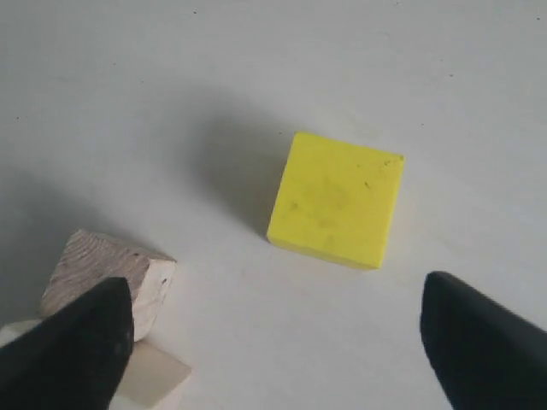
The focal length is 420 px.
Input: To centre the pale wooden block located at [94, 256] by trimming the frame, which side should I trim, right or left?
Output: right
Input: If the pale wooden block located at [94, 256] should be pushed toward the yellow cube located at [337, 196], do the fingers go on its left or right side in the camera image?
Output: left
